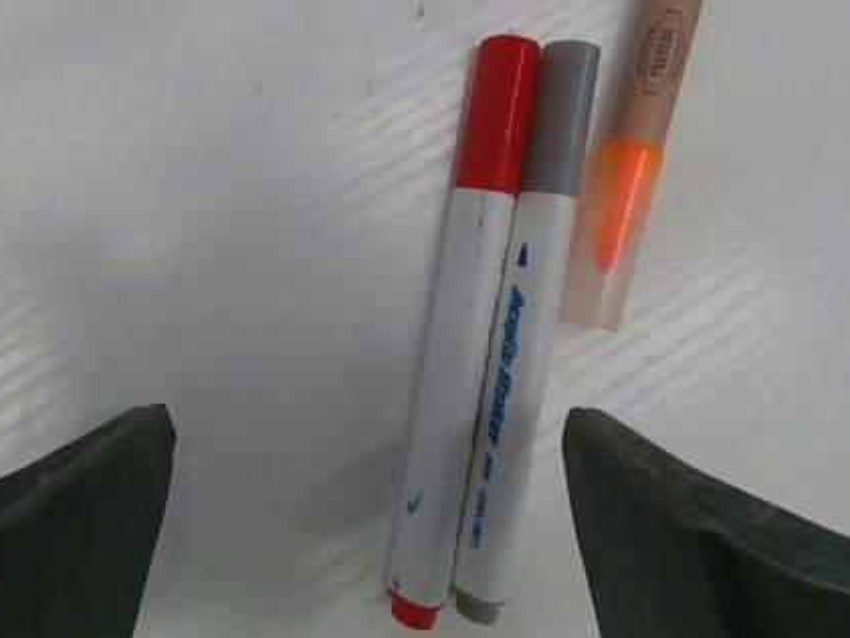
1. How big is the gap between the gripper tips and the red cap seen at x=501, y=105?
0.066 m
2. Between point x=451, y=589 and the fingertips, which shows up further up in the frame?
the fingertips
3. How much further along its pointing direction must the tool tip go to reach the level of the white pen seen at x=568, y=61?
0.059 m
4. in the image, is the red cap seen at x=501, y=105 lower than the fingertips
no
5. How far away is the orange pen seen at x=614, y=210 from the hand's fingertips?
0.066 m
